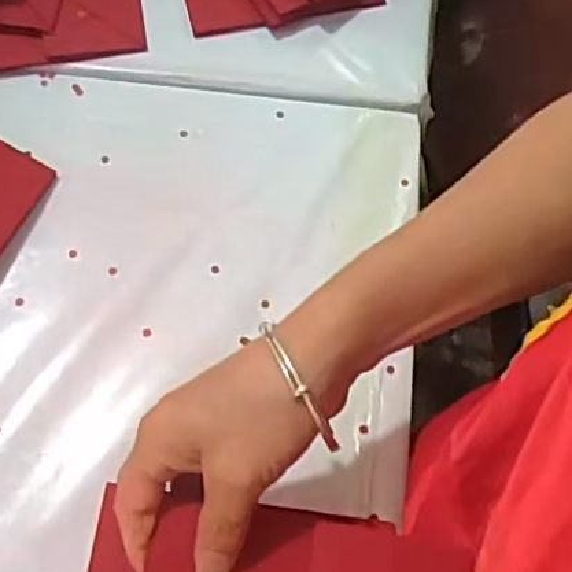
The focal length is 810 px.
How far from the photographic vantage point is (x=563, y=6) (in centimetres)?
66.6

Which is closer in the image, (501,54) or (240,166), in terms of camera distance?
(240,166)

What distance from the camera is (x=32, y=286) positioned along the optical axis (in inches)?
18.71

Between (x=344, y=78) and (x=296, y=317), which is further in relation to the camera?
(x=344, y=78)

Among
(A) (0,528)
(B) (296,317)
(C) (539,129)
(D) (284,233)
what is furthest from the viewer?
(D) (284,233)

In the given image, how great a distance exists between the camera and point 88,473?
43.9 cm

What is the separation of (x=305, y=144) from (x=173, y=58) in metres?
0.110

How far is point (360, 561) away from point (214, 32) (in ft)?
1.218

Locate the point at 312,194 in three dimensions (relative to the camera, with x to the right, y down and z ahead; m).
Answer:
(0.016, -0.059, 0.520)

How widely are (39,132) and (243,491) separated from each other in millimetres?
308

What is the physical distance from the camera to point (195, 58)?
0.551 meters

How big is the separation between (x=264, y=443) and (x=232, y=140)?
0.274 metres

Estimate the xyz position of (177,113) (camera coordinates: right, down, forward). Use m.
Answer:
(-0.073, -0.117, 0.538)

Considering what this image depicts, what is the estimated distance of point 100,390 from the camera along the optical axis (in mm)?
458

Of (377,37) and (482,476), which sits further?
(377,37)

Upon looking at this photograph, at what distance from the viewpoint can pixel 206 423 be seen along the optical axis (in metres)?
0.319

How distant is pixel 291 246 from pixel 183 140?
0.105m

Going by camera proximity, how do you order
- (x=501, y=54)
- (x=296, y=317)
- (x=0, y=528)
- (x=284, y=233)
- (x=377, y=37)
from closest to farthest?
1. (x=296, y=317)
2. (x=0, y=528)
3. (x=284, y=233)
4. (x=377, y=37)
5. (x=501, y=54)

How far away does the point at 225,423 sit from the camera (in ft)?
1.036

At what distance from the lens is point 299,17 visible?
555mm

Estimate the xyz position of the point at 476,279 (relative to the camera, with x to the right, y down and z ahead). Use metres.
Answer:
(0.079, -0.003, 0.342)

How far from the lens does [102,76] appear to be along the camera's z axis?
0.546 metres

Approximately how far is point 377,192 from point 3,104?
10.04 inches
